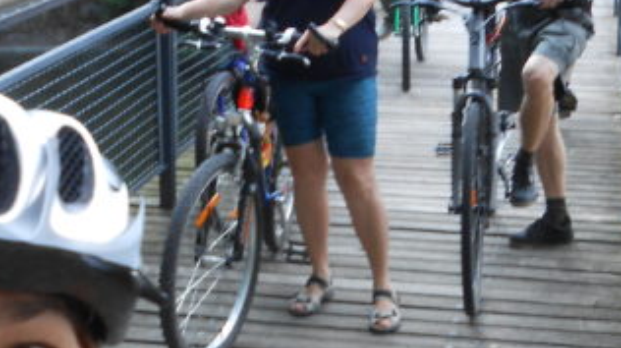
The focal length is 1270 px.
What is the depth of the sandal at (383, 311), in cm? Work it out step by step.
Endpoints: (385, 288), (385, 335)
Real size ~ 15.7 cm
Size in the image = 335 - 288 = 47 px
Depth = focal length * real size / size in the image = 1270 * 15.7 / 47 = 424.2 cm
